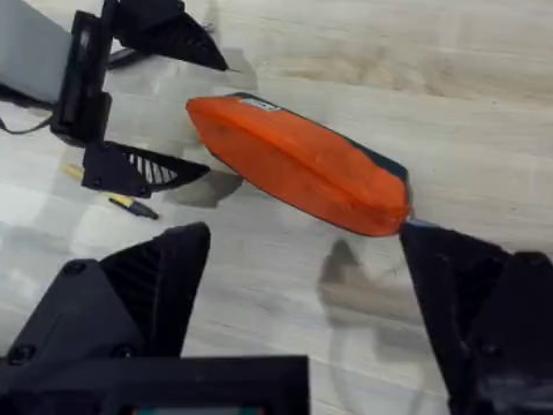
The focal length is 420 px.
ok so the bag @ <297, 161> and the surface at <362, 334>, which one is further away from the camera in this shot the surface at <362, 334>
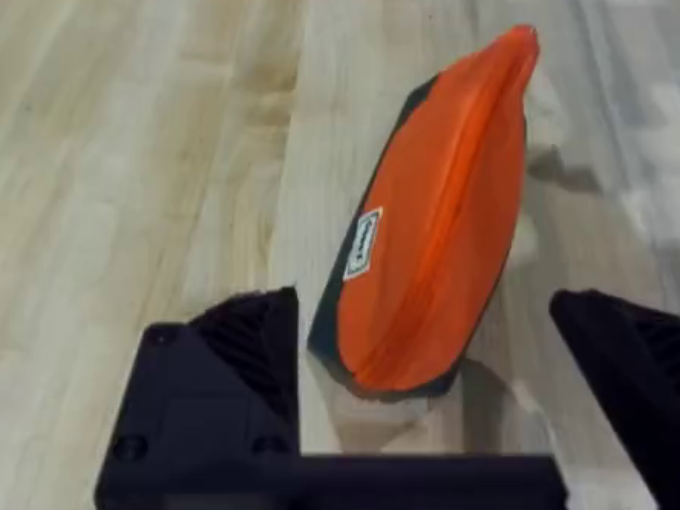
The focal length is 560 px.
ok so the bag @ <435, 247> and the surface at <233, 123>, which one is further away from the camera in this shot the surface at <233, 123>
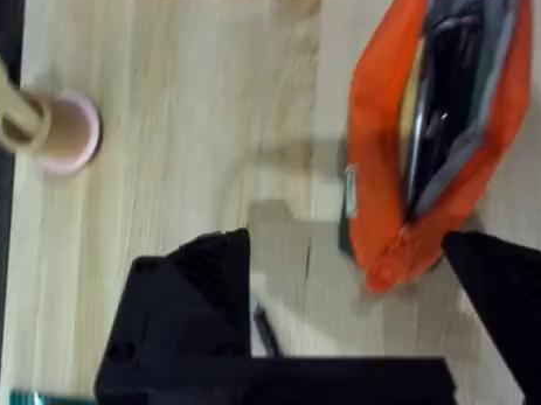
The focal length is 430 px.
ok so the yellow pen @ <409, 116> and the surface at <281, 193>, which one is further away from the camera in this shot the surface at <281, 193>
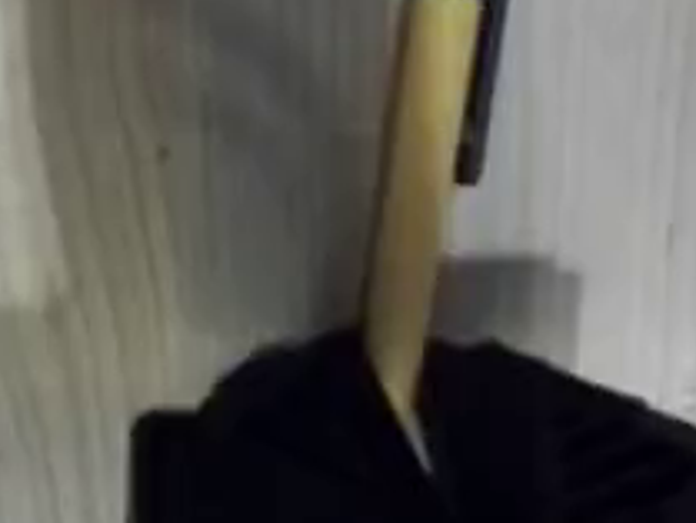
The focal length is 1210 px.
ok so the yellow pen @ <414, 164> and the surface at <301, 471>, which one is further away from the camera in this shot the yellow pen @ <414, 164>
